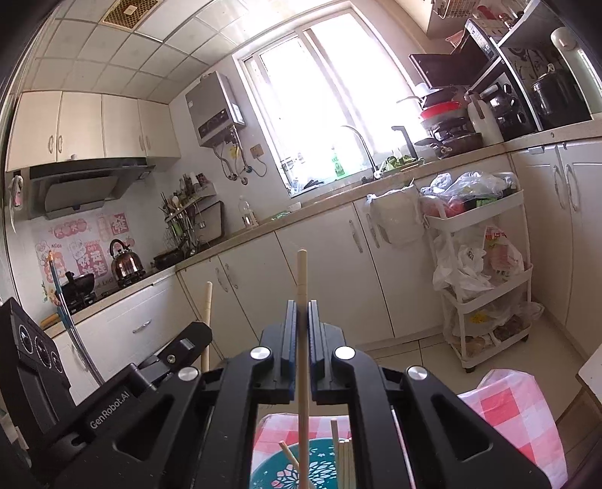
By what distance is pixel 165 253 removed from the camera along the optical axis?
58.49 inches

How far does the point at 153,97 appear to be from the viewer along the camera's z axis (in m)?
1.41

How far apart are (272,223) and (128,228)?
4.523 feet

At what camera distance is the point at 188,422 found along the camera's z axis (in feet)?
0.16

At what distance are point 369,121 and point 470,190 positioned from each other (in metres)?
1.06

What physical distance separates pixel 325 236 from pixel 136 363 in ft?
3.74

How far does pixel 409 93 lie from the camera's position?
3.805ft

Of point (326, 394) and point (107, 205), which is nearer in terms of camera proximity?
point (326, 394)

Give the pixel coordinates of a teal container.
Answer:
(320, 470)

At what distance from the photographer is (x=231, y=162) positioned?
156.8 cm

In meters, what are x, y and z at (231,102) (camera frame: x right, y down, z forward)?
(-0.513, -1.082, 1.361)

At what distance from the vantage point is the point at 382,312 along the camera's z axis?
0.99 metres

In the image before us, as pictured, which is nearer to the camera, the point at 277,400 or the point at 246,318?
the point at 277,400

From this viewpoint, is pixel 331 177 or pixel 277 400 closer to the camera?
pixel 277 400

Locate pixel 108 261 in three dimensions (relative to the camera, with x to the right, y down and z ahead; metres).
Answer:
(-1.445, 0.071, 1.268)

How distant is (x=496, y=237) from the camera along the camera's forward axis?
25.35 inches

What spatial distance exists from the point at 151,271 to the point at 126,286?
17.56 inches

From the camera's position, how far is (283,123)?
1509 mm
